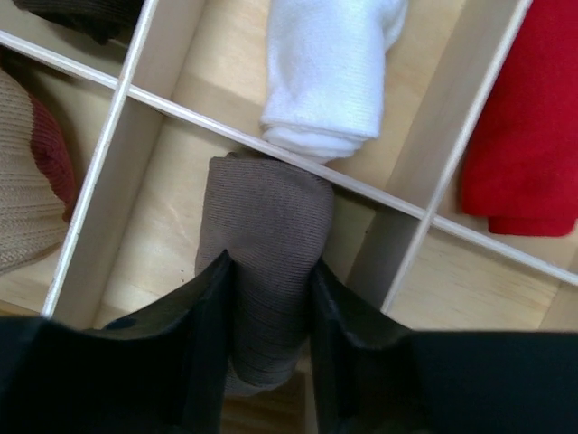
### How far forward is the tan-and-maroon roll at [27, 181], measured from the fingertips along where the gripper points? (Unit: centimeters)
Around 0.6 centimeters forward.

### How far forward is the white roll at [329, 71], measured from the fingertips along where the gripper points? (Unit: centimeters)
Around 2.9 centimeters forward.

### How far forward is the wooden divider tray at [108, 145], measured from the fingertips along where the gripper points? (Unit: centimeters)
Around 0.8 centimeters forward.

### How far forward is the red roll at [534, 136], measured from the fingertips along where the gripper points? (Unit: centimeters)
Around 2.7 centimeters forward.

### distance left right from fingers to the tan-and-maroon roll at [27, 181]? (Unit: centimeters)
Should be 8.5 centimeters to the left.

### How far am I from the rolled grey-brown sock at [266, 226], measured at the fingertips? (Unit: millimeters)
About 31 millimeters straight-line.

